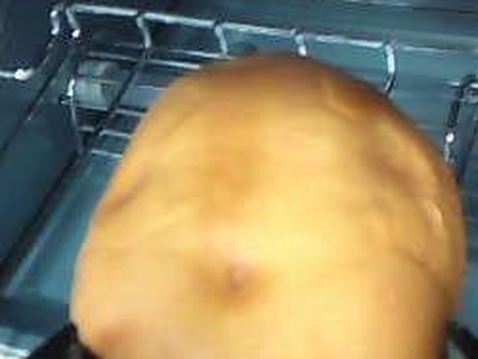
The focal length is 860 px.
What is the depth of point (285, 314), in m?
0.107
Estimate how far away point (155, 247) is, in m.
0.114
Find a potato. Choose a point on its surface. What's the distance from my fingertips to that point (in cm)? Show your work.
Where the fingertips would meet: at (274, 344), depth ≈ 13.4 cm
Potato: at (270, 308), depth ≈ 10.7 cm
Ahead = object depth − fingertip depth = 10.7 − 13.4 = -2.7 cm
Right of the fingertips ≈ 0.0 cm
Down from the fingertips ≈ -1.0 cm
Distance = √(ahead² + right² + down²) = √((-2.7)² + 0.0² + (-1.0)²) = 2.9 cm
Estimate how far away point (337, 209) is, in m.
0.114
